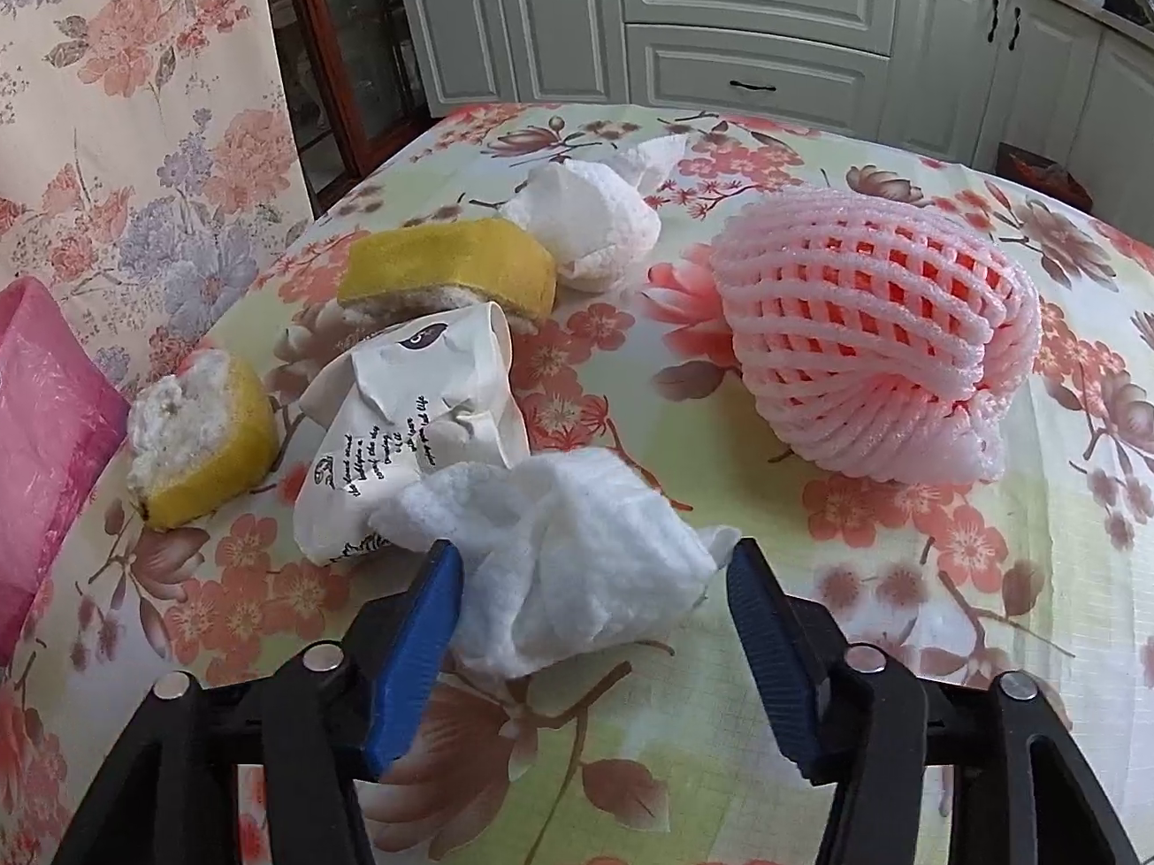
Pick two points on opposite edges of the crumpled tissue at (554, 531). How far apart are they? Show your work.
Physical size ≈ 4.3 cm
Opposite edges: (529, 456), (596, 651)
Apparent size = √((596 − 529)² + (651 − 456)²) = 206 px
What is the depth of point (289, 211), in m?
0.546
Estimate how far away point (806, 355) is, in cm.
12.9
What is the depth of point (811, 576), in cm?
13.4
